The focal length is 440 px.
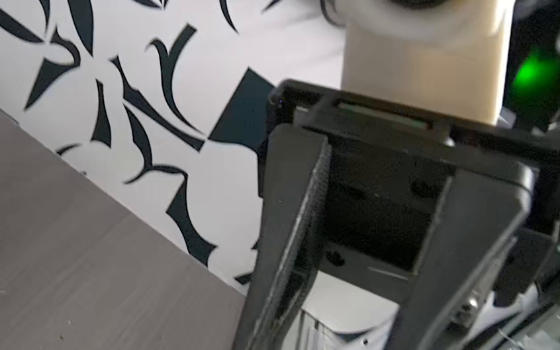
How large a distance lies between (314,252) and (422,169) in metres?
0.051

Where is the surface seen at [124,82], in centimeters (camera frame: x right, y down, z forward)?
(-27.4, -15.1, 74.2)

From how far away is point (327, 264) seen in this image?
18.4 cm

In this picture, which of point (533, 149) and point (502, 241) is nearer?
point (502, 241)

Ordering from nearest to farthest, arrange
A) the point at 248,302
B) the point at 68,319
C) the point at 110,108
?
the point at 248,302, the point at 68,319, the point at 110,108

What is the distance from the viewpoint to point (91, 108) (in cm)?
76.2

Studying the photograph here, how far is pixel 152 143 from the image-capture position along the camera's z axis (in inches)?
30.09

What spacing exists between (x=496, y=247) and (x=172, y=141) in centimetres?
68.2

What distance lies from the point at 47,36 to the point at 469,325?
31.67 inches

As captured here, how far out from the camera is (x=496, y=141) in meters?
0.153

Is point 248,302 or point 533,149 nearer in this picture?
point 248,302

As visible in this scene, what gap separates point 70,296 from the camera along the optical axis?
0.516 m

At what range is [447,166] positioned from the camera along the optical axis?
142 millimetres

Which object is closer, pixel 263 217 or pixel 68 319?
pixel 263 217

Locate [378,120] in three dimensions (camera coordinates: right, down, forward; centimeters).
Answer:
(3.2, -1.7, 15.8)

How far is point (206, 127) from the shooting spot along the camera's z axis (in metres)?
0.743

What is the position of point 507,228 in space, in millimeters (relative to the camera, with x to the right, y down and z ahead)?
(59, 14, 129)

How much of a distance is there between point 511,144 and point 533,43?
103 millimetres

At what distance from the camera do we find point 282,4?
0.676 meters

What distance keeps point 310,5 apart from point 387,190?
571 millimetres

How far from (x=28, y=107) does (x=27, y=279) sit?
0.410 m

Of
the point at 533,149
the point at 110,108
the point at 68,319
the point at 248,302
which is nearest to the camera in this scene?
the point at 248,302

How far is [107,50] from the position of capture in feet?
2.398
